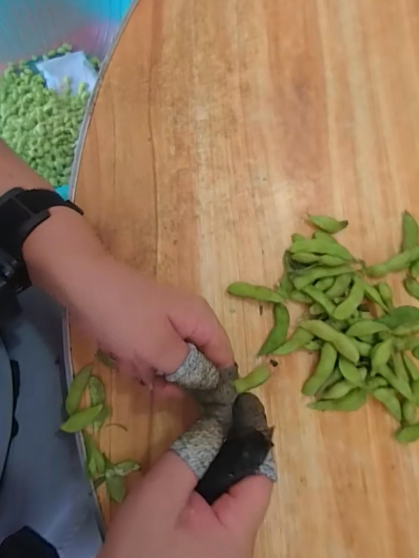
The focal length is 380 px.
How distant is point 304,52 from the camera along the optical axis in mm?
352

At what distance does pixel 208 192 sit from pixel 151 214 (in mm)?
54

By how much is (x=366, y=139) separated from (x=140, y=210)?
8.38 inches

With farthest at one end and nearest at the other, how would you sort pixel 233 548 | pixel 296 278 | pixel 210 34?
pixel 210 34
pixel 296 278
pixel 233 548

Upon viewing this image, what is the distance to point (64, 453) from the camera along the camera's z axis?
0.333 metres

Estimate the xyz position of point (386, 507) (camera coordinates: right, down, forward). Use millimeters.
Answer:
(128, 165, 313)

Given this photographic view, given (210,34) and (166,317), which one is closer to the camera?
(166,317)

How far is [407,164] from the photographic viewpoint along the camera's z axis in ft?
1.143

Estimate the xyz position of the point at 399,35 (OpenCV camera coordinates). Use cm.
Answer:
(18.1, -23.4, 36.1)

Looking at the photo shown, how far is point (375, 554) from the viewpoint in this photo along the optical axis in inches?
12.21

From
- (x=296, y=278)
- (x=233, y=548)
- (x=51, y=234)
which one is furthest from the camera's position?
(x=296, y=278)

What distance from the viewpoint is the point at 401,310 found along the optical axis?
12.54 inches

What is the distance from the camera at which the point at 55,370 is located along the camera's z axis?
34.4 centimetres

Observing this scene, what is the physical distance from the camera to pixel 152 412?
0.308m

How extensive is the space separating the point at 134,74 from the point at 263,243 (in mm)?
198

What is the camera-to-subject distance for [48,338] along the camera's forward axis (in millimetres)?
360

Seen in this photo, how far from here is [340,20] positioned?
358mm

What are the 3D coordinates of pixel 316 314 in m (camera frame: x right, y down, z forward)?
(0.084, 0.026, 0.318)

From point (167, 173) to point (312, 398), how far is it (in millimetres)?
220

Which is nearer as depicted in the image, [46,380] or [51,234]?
[51,234]

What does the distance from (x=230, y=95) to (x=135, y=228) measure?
0.153 m

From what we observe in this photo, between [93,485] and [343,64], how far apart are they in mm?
417

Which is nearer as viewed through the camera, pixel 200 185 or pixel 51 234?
pixel 51 234
